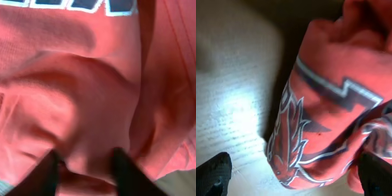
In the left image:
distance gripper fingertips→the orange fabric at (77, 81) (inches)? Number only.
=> 1.8
